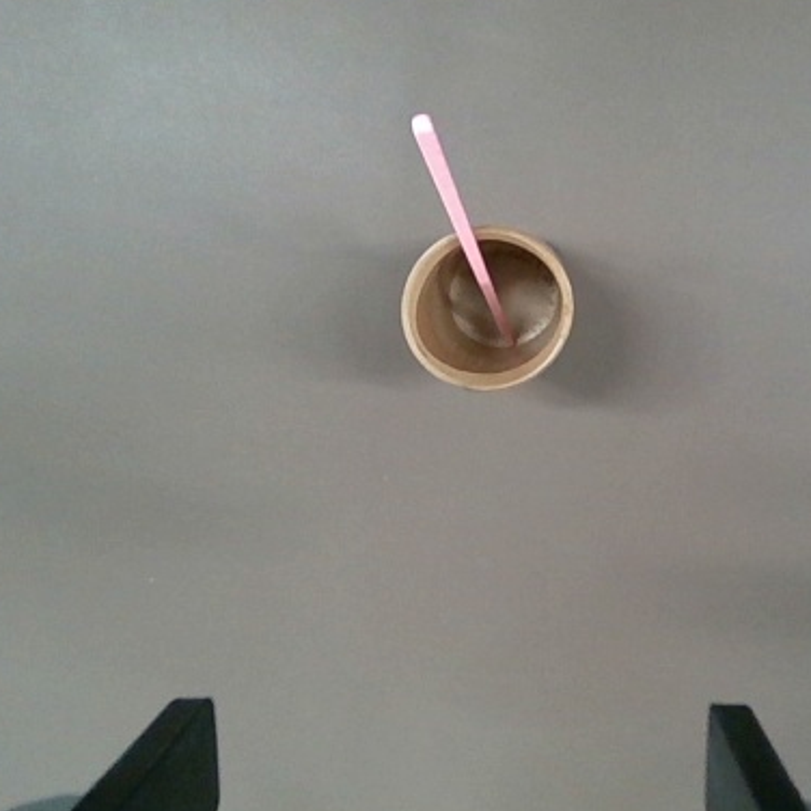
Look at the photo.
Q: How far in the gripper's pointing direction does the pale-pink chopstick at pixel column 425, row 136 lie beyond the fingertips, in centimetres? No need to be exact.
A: Looks like 17 cm.
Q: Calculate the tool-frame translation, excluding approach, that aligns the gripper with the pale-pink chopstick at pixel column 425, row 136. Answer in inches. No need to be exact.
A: Move the gripper 1 in to the left and 6 in up.
